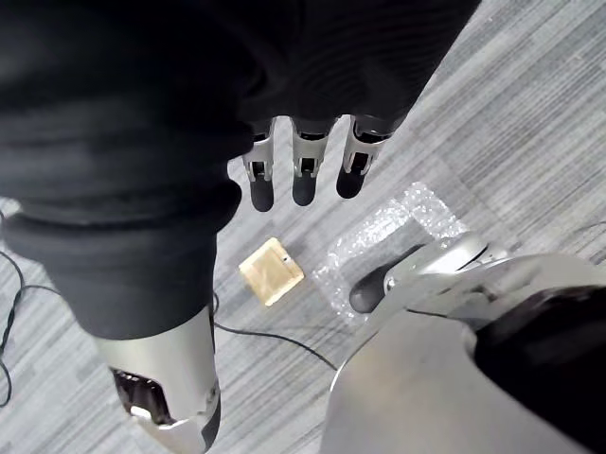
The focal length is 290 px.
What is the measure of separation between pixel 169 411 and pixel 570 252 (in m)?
0.681

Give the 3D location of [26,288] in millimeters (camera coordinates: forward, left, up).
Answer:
(743, 704, -130)

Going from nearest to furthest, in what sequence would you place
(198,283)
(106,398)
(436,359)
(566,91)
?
(198,283) < (436,359) < (566,91) < (106,398)

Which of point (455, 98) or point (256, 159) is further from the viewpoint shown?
point (455, 98)

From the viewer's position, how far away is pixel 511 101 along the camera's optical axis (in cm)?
53.8

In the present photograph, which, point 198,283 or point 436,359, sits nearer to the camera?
point 198,283

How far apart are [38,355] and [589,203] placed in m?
1.264

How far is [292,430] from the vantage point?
59.8 cm

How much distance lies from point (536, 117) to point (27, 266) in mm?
1205

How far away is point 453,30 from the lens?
6.7 cm

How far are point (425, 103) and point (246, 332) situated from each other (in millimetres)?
597

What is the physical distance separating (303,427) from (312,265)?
0.337 metres

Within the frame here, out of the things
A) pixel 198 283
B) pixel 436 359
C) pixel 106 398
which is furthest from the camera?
pixel 106 398

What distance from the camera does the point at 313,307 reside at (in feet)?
1.950

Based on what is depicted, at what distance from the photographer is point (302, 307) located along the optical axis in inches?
23.61

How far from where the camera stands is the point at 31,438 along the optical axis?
726 millimetres

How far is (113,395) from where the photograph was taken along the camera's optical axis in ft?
2.233

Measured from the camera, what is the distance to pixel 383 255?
1.856ft

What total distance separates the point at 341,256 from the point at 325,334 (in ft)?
0.535

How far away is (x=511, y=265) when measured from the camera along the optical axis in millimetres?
176

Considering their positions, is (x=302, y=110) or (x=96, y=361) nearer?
(x=302, y=110)

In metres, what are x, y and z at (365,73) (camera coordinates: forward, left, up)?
(0.071, -0.017, 0.041)

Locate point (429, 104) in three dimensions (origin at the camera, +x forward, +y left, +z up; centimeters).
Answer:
(56.3, -26.2, 26.3)
